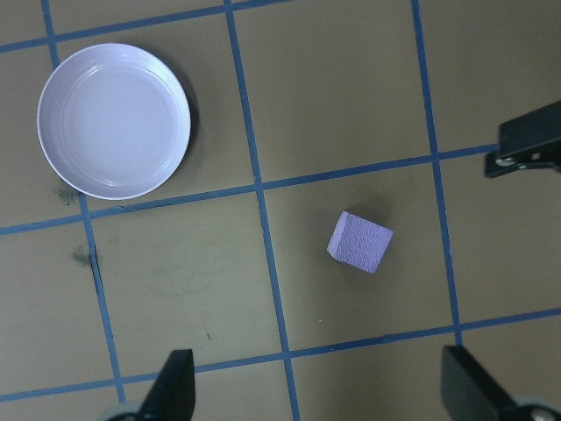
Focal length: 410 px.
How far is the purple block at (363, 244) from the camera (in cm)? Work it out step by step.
Physical size ~ 6.8 cm
Edge pixels: (333, 232), (384, 253)
Apparent size = sqrt((384 - 333)**2 + (253 - 232)**2) = 55 px
Depth = focal length * physical size / apparent size = 410 * 6.8 / 55 = 50.7 cm
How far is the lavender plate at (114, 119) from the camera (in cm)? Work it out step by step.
Physical size ~ 20.0 cm
Edge pixels: (113, 43), (113, 200)
Apparent size = 200 - 43 = 157 px
Depth = focal length * physical size / apparent size = 410 * 20.0 / 157 = 52.2 cm
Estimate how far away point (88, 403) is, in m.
0.574
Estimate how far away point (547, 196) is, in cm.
54.8
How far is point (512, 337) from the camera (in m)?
0.563
